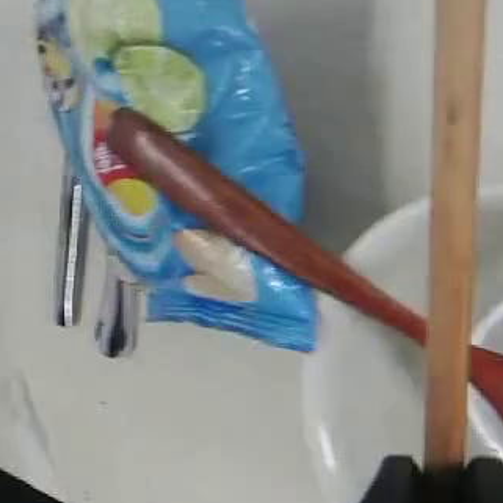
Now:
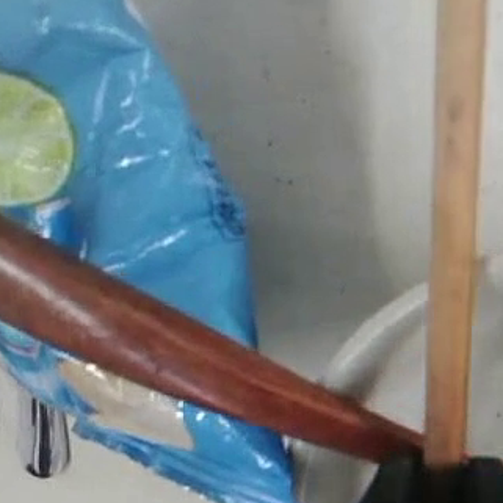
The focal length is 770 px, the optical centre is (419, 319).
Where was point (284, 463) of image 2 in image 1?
[310, 314]
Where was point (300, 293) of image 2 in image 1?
[327, 230]
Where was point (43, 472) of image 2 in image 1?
[112, 353]
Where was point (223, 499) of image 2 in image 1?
[266, 338]
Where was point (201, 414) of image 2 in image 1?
[268, 273]
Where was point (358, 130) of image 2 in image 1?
[382, 119]
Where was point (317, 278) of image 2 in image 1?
[340, 220]
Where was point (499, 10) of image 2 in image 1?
[484, 49]
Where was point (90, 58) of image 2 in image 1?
[225, 48]
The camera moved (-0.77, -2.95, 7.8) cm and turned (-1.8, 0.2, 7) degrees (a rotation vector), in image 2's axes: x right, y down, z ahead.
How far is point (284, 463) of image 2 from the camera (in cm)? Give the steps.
Same point in image 1: (310, 314)
Lens distortion: small
Corrected for the turn = (310, 314) rotated by (1.8, -0.2, -7) degrees = (306, 303)
Shift in y = 303 - 463 = -160 px
Pixels from centre = 303 - 319 = -16 px
Depth = (focal length * move down - pixels from centre * move ahead) / shift = (770 * (-2.95) - (-16) * 7.8) / (-160) = (-2271.5 - (-124.8)) / (-160) = -2146.7 / (-160) = 13.4 cm
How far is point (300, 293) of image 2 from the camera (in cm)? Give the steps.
Same point in image 1: (327, 230)
Lens distortion: small
Corrected for the turn = (327, 230) rotated by (1.8, -0.2, -7) degrees = (312, 218)
Shift in y = 218 - 293 = -75 px
Pixels from centre = 218 - 319 = -101 px
Depth = (focal length * move down - pixels from centre * move ahead) / shift = (770 * (-2.95) - (-101) * 7.8) / (-75) = (-2271.5 - (-787.8)) / (-75) = -1483.7 / (-75) = 19.8 cm
